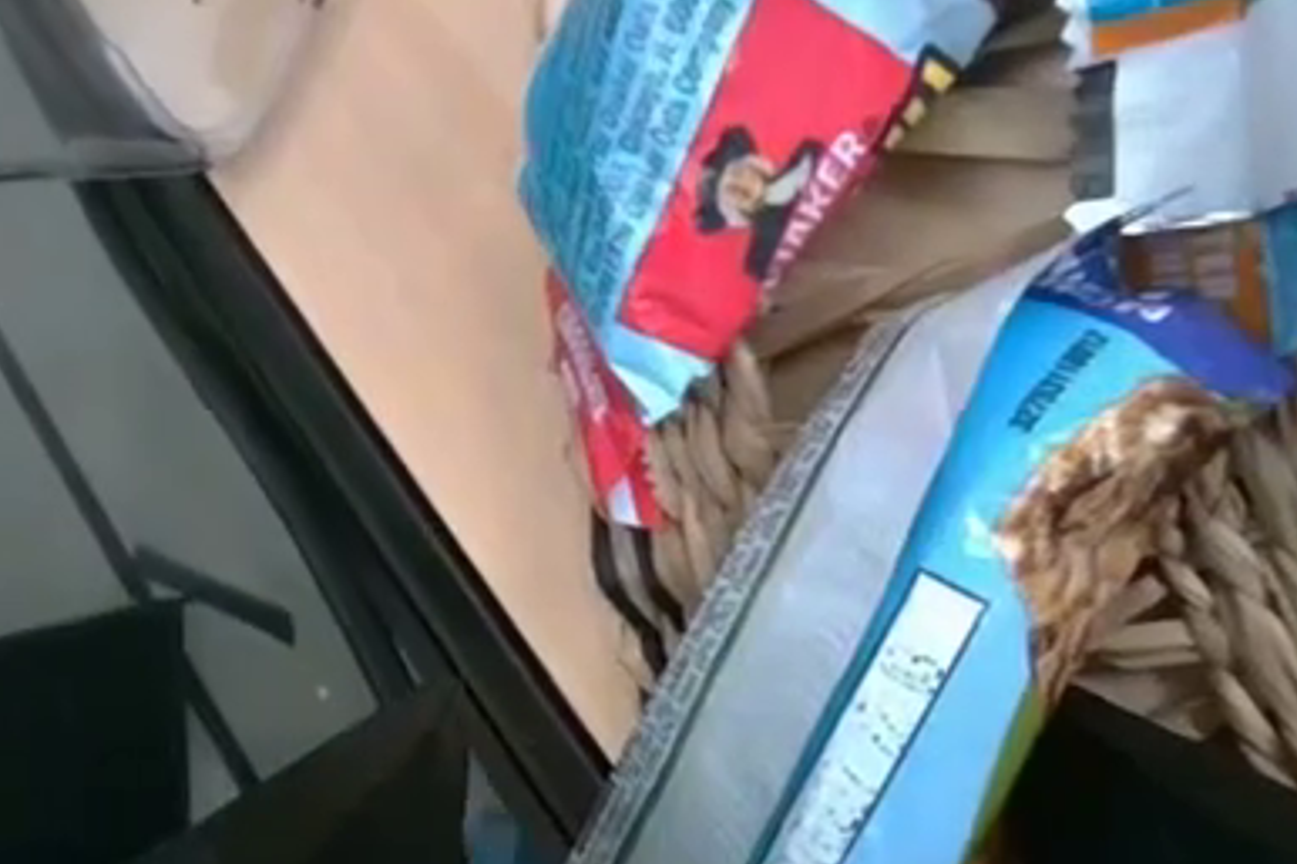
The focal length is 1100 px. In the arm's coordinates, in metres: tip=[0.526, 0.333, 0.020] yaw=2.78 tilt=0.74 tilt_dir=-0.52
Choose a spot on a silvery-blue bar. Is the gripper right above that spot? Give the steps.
Silvery-blue bar: at (808, 818)
Where the gripper would land: (740, 719)
Offset right in the image ≈ 0.022 m
Offset up in the image ≈ 0.006 m (measured parallel to the ground, though from here the point appears below the landing spot)
Image right, in the arm's axes = (cos(yaw), sin(yaw)) = (cos(2.78), sin(2.78)) = (-0.935, 0.354)
Image up, in the arm's axes = (-sin(yaw), cos(yaw)) = (-0.354, -0.935)
Move = offset right × image right + offset up × image up = 0.022 × (-0.935, 0.354) + 0.006 × (-0.354, -0.935) = (-0.023, 0.002) m
Target = tip + move = (0.526, 0.333) + (-0.023, 0.002) = (0.503, 0.335) m
Distance to move = √((-0.023)² + 0.002²) = 0.023 m
Lined up (within 0.02 m)? 0.023 ≥ 0.02, so no
